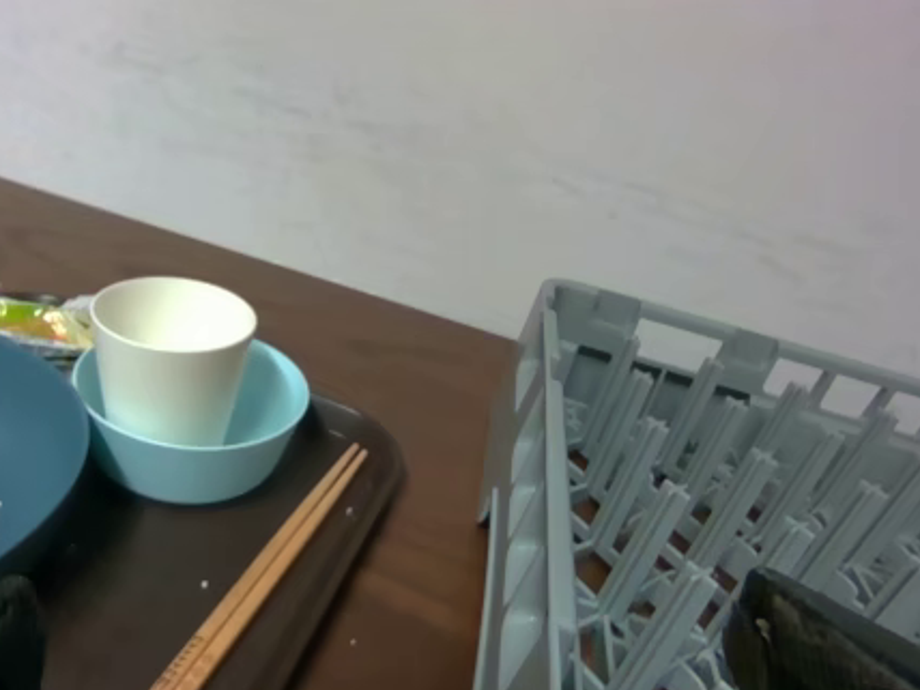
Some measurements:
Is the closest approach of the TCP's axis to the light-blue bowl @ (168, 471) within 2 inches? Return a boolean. False
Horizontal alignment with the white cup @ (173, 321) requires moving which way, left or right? Left.
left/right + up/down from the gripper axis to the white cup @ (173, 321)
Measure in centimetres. Left 10.2 centimetres, down 4.7 centimetres.
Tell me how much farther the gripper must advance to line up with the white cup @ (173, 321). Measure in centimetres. About 25.7 centimetres.
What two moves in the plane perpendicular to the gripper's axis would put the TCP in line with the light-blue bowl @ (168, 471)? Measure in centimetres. Left 9.9 centimetres, down 10.5 centimetres.
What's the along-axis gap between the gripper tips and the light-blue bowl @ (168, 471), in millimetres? About 209 millimetres.
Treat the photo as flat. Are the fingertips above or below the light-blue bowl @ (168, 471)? Below.
